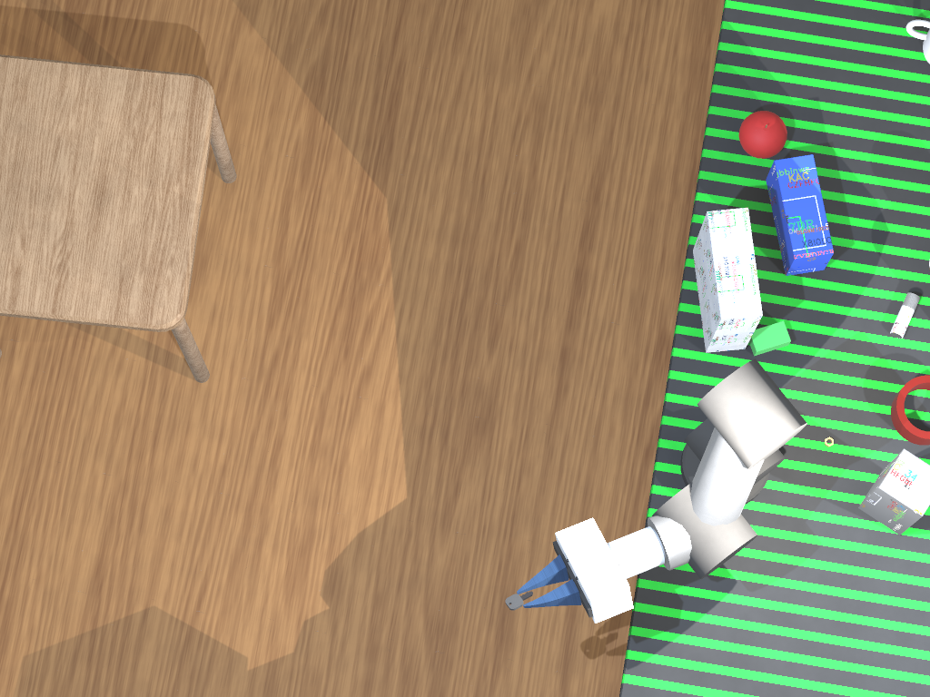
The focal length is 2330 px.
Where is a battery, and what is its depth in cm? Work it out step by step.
Location: (905, 315)
Edges: (895, 337), (914, 294)
Apparent size = sqrt((914 - 895)^2 + (337 - 294)^2) = 47 px
True size ≈ 7.3 cm
Distance = focal length * true size / apparent size = 2330 * 7.3 / 47 = 361.9 cm
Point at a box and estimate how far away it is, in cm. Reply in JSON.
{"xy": [899, 493], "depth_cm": 335.8}
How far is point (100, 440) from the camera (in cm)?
419.0
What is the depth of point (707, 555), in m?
3.196
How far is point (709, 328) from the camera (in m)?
3.513
